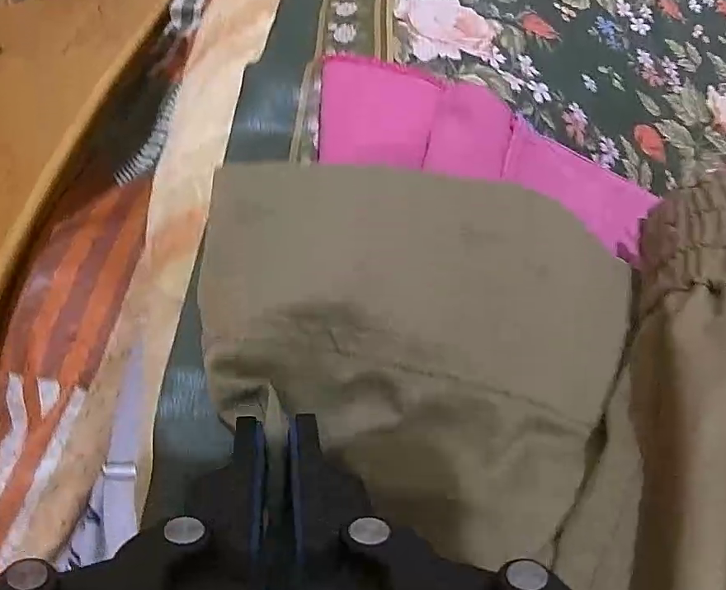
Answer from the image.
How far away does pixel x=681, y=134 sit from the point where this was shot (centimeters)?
25.5 cm

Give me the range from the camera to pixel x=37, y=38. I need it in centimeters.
29.9 cm

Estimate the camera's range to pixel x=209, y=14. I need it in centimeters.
28.3 cm

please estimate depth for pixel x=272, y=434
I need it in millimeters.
113 mm

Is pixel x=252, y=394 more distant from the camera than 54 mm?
Yes

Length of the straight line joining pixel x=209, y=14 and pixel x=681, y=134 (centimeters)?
30.5 cm

